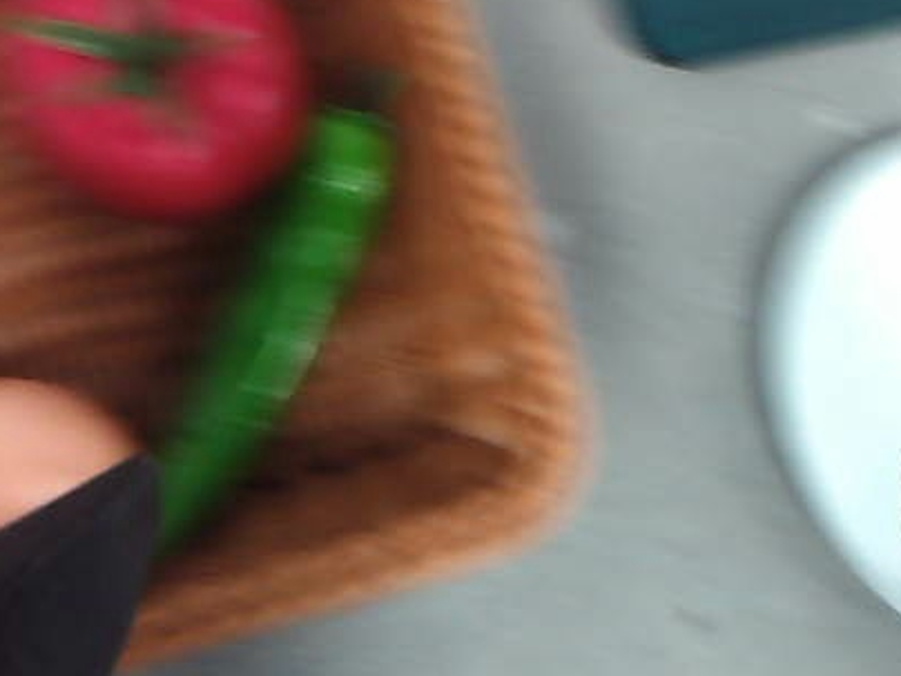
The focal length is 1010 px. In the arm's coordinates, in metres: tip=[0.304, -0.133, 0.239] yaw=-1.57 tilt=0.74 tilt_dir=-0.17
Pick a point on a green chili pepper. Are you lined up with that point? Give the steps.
Green chili pepper: at (275, 311)
Going straight down, the gripper lands at: (453, 558)
Error right in the image ≈ -0.053 m
Error up in the image ≈ 0.070 m
Image right, in the arm's axes = (cos(yaw), sin(yaw)) = (cos(-1.57), sin(-1.57)) = (0.001, -1.000)
Image up, in the arm's axes = (-sin(yaw), cos(yaw)) = (1.000, 0.001)
Move = error right * image right + error up * image up = -0.053 * (0.001, -1.000) + 0.070 * (1.000, 0.001) = (0.070, 0.053) m
Target = tip + move = (0.304, -0.133) + (0.070, 0.053) = (0.374, -0.080) m
Distance to move = sqrt(0.070^2 + 0.053^2) = 0.088 m
Lined up (within 0.02 m)? 0.088 >= 0.02, so no
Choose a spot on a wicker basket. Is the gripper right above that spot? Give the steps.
Wicker basket: at (476, 371)
Going straight down, the gripper lands at: (453, 558)
Error right in the image ≈ 0.007 m
Error up in the image ≈ 0.054 m
Image right, in the arm's axes = (cos(yaw), sin(yaw)) = (cos(-1.57), sin(-1.57)) = (0.001, -1.000)
Image up, in the arm's axes = (-sin(yaw), cos(yaw)) = (1.000, 0.001)
Move = error right * image right + error up * image up = 0.007 * (0.001, -1.000) + 0.054 * (1.000, 0.001) = (0.054, -0.007) m
Target = tip + move = (0.304, -0.133) + (0.054, -0.007) = (0.358, -0.140) m
Distance to move = sqrt(0.054^2 + (-0.007)^2) = 0.054 m
Lined up (within 0.02 m)? 0.054 >= 0.02, so no
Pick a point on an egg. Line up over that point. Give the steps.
Egg: at (16, 454)
Going straight down, the gripper lands at: (453, 558)
Error right in the image ≈ -0.114 m
Error up in the image ≈ 0.026 m
Image right, in the arm's axes = (cos(yaw), sin(yaw)) = (cos(-1.57), sin(-1.57)) = (0.001, -1.000)
Image up, in the arm's axes = (-sin(yaw), cos(yaw)) = (1.000, 0.001)
Move = error right * image right + error up * image up = -0.114 * (0.001, -1.000) + 0.026 * (1.000, 0.001) = (0.026, 0.114) m
Target = tip + move = (0.304, -0.133) + (0.026, 0.114) = (0.330, -0.019) m
Distance to move = sqrt(0.026^2 + 0.114^2) = 0.117 m
Lined up before moving (within 0.02 m)? 0.117 >= 0.02, so no
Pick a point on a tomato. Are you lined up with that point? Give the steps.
Tomato: at (152, 70)
Going straight down, the gripper lands at: (453, 558)
Error right in the image ≈ -0.086 m
Error up in the image ≈ 0.124 m
Image right, in the arm's axes = (cos(yaw), sin(yaw)) = (cos(-1.57), sin(-1.57)) = (0.001, -1.000)
Image up, in the arm's axes = (-sin(yaw), cos(yaw)) = (1.000, 0.001)
Move = error right * image right + error up * image up = -0.086 * (0.001, -1.000) + 0.124 * (1.000, 0.001) = (0.124, 0.086) m
Target = tip + move = (0.304, -0.133) + (0.124, 0.086) = (0.428, -0.047) m
Distance to move = sqrt(0.124^2 + 0.086^2) = 0.151 m
Lined up (within 0.02 m)? 0.151 >= 0.02, so no
